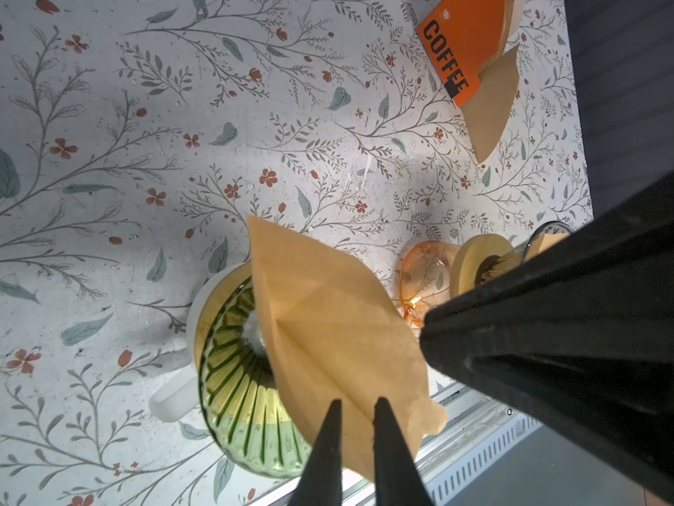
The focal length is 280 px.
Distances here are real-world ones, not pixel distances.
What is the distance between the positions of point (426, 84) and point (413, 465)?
0.419m

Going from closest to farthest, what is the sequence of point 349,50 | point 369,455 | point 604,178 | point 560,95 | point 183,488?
point 369,455
point 183,488
point 349,50
point 560,95
point 604,178

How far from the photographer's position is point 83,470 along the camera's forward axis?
21.9 cm

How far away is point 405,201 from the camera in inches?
13.86

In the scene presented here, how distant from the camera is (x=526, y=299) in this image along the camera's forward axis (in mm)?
67

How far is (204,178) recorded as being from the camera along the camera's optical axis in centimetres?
26.0

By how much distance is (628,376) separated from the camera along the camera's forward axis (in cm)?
7.4

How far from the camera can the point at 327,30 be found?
12.48 inches

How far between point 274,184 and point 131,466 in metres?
0.243

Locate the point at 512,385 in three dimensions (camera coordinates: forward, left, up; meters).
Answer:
(0.077, -0.050, -0.035)

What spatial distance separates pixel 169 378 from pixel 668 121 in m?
0.864

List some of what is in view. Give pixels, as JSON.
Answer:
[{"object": "white mug", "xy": [173, 394]}, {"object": "green ribbed glass dripper", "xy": [234, 380]}, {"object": "tan paper coffee filter", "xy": [334, 315]}]

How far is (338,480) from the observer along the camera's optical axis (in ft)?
0.222

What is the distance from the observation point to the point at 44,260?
21.6 cm

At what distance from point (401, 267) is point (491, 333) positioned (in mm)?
270

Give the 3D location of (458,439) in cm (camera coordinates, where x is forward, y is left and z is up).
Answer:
(36.7, -16.3, -23.3)

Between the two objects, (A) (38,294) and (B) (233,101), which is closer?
(A) (38,294)

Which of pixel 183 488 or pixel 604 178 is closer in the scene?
pixel 183 488
